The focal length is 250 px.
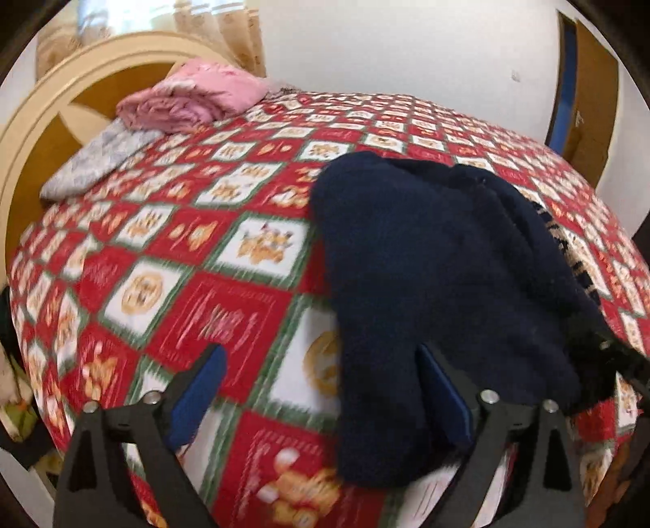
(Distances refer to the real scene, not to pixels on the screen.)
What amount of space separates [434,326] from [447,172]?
17.1cm

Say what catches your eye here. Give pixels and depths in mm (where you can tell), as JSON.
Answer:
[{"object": "cream headboard", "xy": [49, 130]}, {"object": "folded pink blanket", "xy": [191, 98], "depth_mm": 591}, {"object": "brown door", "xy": [589, 102]}, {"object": "grey pillow", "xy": [102, 159]}, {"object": "dark navy knit sweater", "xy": [427, 264], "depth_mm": 140}, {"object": "red patterned bedspread", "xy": [203, 252], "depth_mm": 229}]

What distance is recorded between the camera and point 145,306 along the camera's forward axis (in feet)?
0.612

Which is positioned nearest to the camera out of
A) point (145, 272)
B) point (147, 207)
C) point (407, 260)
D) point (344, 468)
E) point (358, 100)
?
point (344, 468)

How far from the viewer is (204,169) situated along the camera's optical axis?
0.385 meters

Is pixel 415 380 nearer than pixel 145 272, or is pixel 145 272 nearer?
pixel 415 380

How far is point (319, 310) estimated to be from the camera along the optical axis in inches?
7.23

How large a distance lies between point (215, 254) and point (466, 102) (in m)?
2.211

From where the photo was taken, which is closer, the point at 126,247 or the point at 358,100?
the point at 126,247

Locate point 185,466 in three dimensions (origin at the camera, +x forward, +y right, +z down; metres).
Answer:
(0.107, -0.085, 0.121)

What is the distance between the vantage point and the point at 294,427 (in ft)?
0.426

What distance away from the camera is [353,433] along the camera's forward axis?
10.3 cm

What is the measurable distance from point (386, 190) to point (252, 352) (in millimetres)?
158

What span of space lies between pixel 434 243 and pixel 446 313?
51mm

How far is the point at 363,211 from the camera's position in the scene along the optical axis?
0.171m

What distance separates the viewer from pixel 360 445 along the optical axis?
99 millimetres

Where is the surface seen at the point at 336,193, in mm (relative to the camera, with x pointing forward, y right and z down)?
(195, 15, -68)

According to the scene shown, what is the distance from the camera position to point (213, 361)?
99 millimetres
